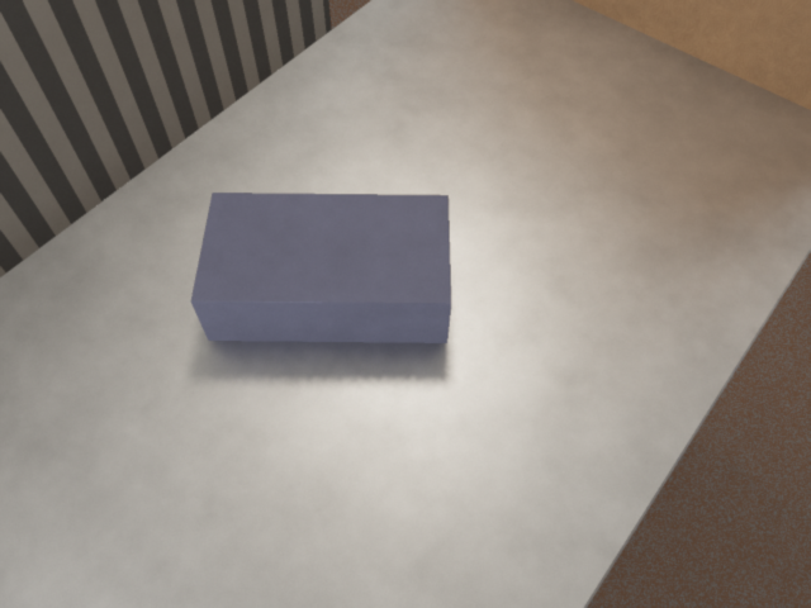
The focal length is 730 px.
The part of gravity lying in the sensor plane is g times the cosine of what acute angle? 58 deg.
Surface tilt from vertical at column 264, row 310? 0 deg.
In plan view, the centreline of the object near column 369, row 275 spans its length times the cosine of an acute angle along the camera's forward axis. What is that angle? 90 deg.
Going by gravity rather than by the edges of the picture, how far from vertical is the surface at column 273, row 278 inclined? 90 deg.
